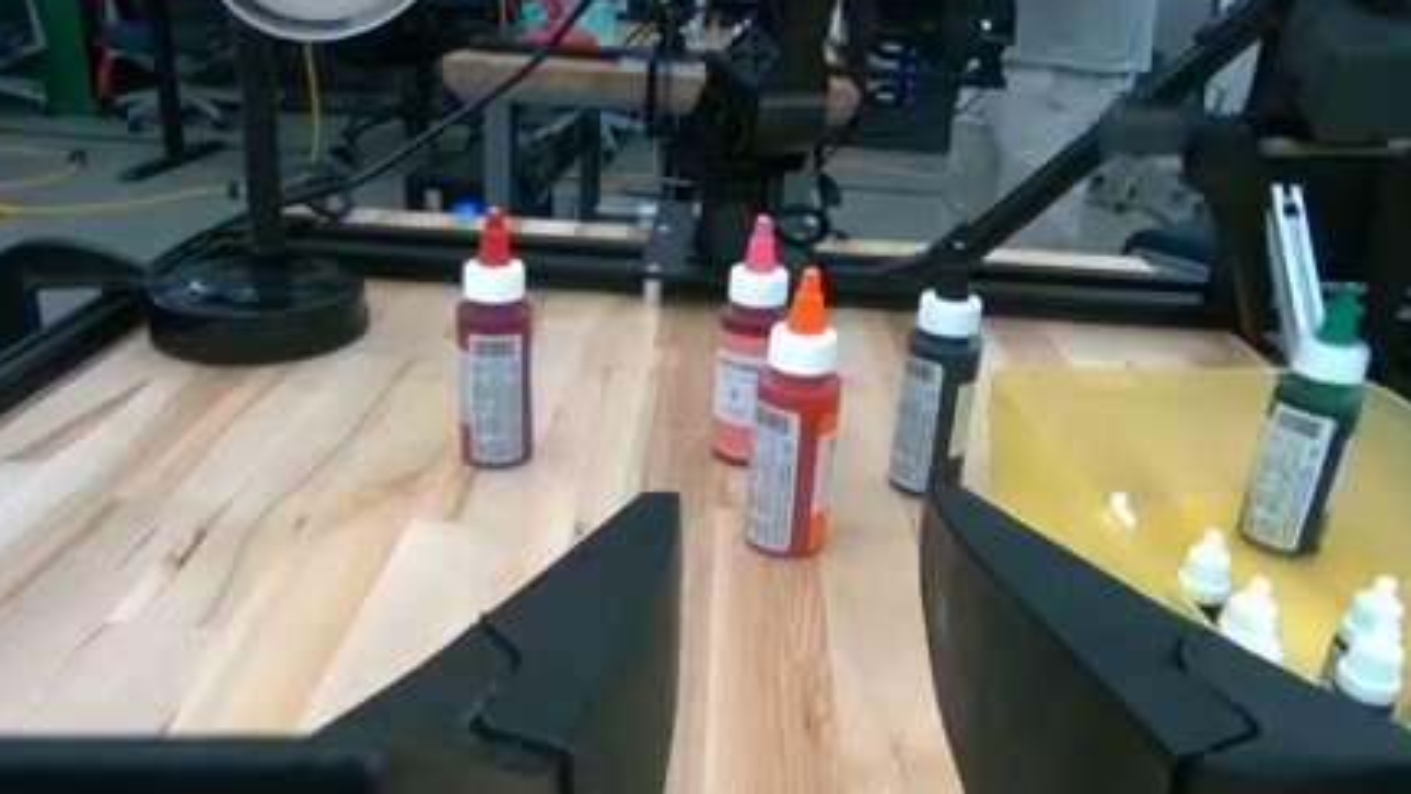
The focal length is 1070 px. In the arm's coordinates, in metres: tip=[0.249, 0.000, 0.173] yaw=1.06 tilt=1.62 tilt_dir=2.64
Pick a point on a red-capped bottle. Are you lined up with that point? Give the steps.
Red-capped bottle: at (497, 310)
Spot straight below the gripper: below the image
Gap right in the image: about -0.105 m
Gap up in the image: about 0.366 m
Image right, in the arm's axes = (cos(yaw), sin(yaw)) = (cos(1.06), sin(1.06)) = (0.489, 0.872)
Image up, in the arm's axes = (-sin(yaw), cos(yaw)) = (-0.872, 0.489)
Move = gap right * image right + gap up * image up = -0.105 * (0.489, 0.872) + 0.366 * (-0.872, 0.489) = (-0.370, 0.087) m
Target = tip + move = (0.249, 0.000) + (-0.370, 0.087) = (-0.121, 0.087) m
Length of the move = sqrt((-0.370)^2 + 0.087^2) = 0.380 m
Lined up (within 0.02 m)? 0.380 >= 0.02, so no
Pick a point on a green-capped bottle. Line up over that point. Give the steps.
Green-capped bottle: at (1314, 411)
Spot straight below the gripper: below the image
Gap right in the image: about 0.245 m
Gap up in the image: about 0.317 m
Image right, in the arm's axes = (cos(yaw), sin(yaw)) = (cos(1.06), sin(1.06)) = (0.489, 0.872)
Image up, in the arm's axes = (-sin(yaw), cos(yaw)) = (-0.872, 0.489)
Move = gap right * image right + gap up * image up = 0.245 * (0.489, 0.872) + 0.317 * (-0.872, 0.489) = (-0.157, 0.369) m
Target = tip + move = (0.249, 0.000) + (-0.157, 0.369) = (0.092, 0.369) m
Length of the move = sqrt((-0.157)^2 + 0.369^2) = 0.401 m
Already lined up (within 0.02 m)? 0.401 >= 0.02, so no
